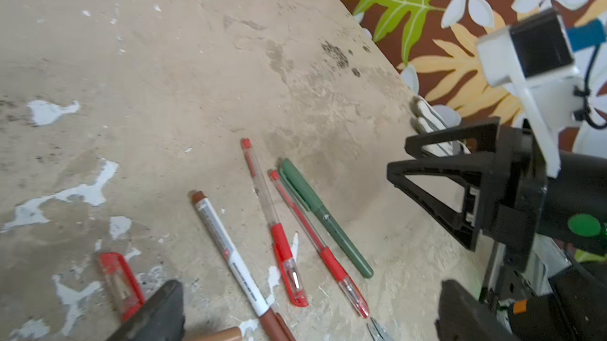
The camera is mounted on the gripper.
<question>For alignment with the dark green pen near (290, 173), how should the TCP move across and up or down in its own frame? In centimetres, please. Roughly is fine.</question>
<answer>Move the gripper 2 centimetres left and 9 centimetres down.</answer>
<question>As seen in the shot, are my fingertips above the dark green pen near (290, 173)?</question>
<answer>No.</answer>
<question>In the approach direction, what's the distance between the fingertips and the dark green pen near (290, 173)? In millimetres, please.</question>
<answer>Looks like 194 millimetres.</answer>
